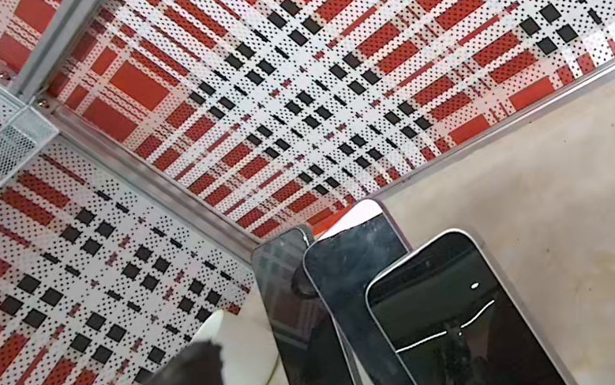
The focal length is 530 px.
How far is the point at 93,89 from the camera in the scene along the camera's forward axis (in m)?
0.950

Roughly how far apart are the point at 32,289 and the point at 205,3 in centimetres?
47.3

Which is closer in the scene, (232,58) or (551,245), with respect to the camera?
(551,245)

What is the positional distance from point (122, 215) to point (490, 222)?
2.255 ft

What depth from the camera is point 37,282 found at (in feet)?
3.149

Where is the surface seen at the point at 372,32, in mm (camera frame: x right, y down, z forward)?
(80, -190, 671)

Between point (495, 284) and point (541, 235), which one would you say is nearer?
point (495, 284)

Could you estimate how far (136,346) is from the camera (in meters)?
1.002

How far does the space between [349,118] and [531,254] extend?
39.7 cm

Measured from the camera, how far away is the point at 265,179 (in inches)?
38.85

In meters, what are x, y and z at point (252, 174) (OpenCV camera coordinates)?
(-0.083, -0.034, 0.984)

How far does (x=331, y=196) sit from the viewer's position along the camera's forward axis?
0.960 meters

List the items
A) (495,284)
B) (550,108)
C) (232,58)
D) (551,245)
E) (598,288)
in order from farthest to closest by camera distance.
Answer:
(232,58) > (550,108) > (551,245) > (598,288) > (495,284)

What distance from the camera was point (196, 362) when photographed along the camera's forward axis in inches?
4.17

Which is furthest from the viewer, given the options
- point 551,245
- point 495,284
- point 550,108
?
point 550,108

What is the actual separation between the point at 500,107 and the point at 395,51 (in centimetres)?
16.1

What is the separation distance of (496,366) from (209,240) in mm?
882

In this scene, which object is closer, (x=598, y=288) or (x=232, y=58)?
(x=598, y=288)

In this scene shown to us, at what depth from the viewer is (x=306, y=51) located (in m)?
0.737

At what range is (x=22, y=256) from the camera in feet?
3.144

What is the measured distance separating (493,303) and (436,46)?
1.515 feet

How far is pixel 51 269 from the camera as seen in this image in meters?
0.971

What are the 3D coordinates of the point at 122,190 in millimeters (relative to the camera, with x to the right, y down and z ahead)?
(-291, -15, 1051)
